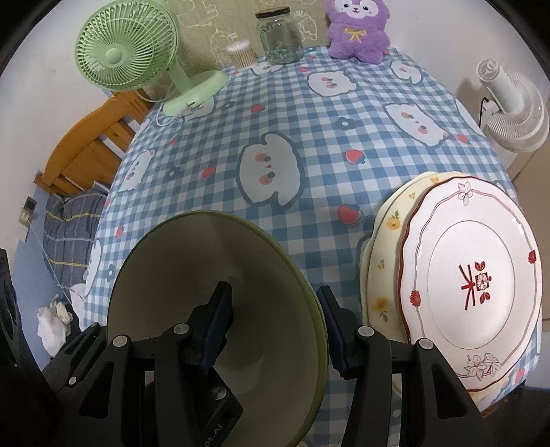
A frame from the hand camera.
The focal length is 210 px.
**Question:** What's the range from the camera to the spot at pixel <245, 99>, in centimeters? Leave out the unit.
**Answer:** 32.3

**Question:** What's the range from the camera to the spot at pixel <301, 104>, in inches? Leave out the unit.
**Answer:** 11.0

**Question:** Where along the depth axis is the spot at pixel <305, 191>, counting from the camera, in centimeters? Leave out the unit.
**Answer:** 21.9

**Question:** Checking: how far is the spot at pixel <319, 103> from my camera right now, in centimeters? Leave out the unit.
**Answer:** 27.1

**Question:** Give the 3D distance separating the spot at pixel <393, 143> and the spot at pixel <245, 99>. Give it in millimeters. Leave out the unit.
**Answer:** 262

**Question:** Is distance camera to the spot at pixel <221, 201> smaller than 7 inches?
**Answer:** No

